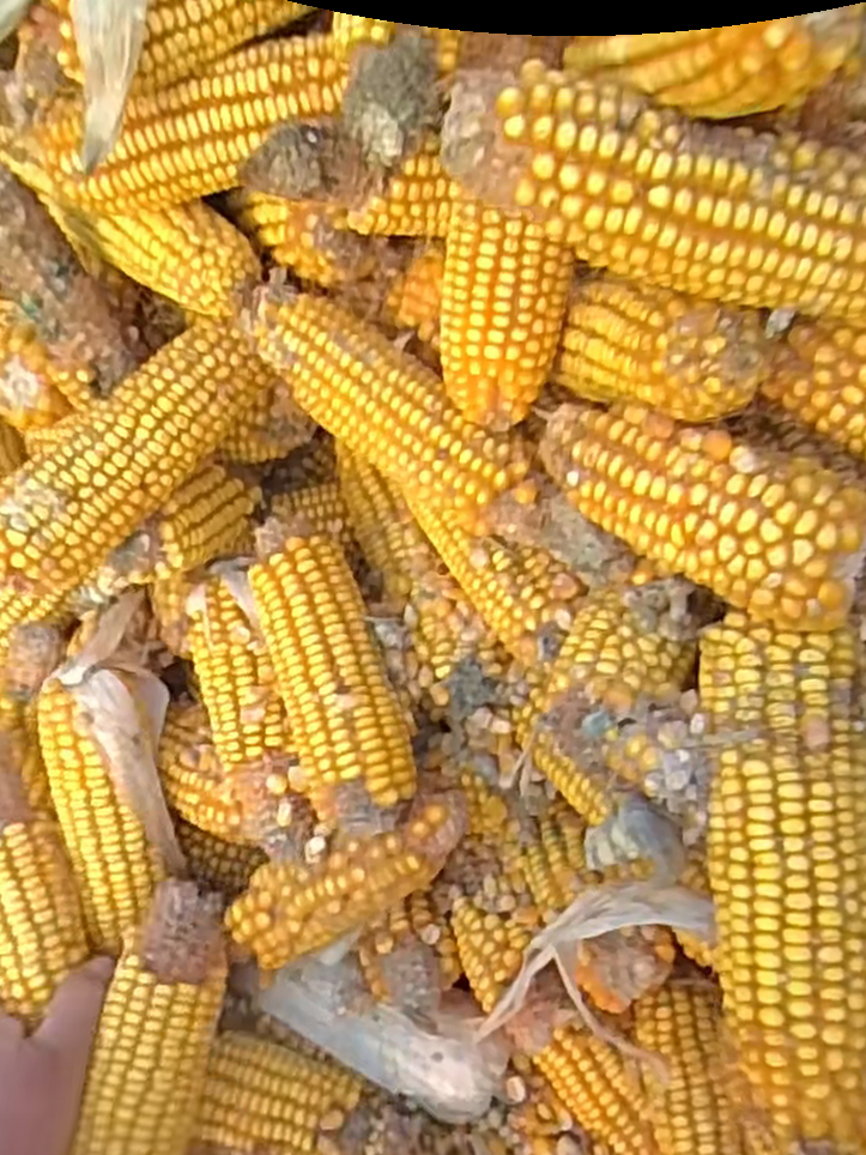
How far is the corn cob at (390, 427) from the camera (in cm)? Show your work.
Opposite edges: (246, 309), (540, 535)
Actual span ≈ 15.0 cm
Apparent span = √((540 - 246)² + (535 - 309)²) = 371 px
Focal length ≈ 960 px
Distance = focal length × actual span / apparent span = 960 × 15.0 / 371 = 38.8 cm
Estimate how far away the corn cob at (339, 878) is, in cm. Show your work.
Opposite edges: (228, 935), (467, 827)
Actual span ≈ 12.6 cm
Apparent span = √((467 - 228)² + (935 - 827)²) = 262 px
Distance = focal length × actual span / apparent span = 960 × 12.6 / 262 = 46.2 cm
